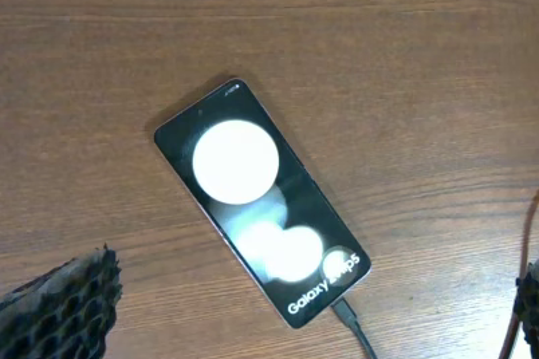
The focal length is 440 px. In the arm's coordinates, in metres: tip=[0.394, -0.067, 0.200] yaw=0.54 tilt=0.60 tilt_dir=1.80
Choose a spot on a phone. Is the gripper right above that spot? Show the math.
Phone: pixel (260, 198)
Going straight down, the gripper lands at: (265, 210)
Gap right in the picture ≈ -0.003 m
Gap up in the picture ≈ 0.008 m
Picture right, in the arm's axes = (cos(yaw), sin(yaw)) = (cos(0.54), sin(0.54)) = (0.858, 0.514)
Picture up, in the arm's axes = (-sin(yaw), cos(yaw)) = (-0.514, 0.858)
Move = gap right × picture right + gap up × picture up = -0.003 × (0.858, 0.514) + 0.008 × (-0.514, 0.858) = (-0.007, 0.005) m
Target = tip + move = (0.394, -0.067) + (-0.007, 0.005) = (0.387, -0.062) m
Length of the move = √((-0.007)² + 0.005²) = 0.009 m
Lined up (within 0.02 m)? 0.009 < 0.02, so yes
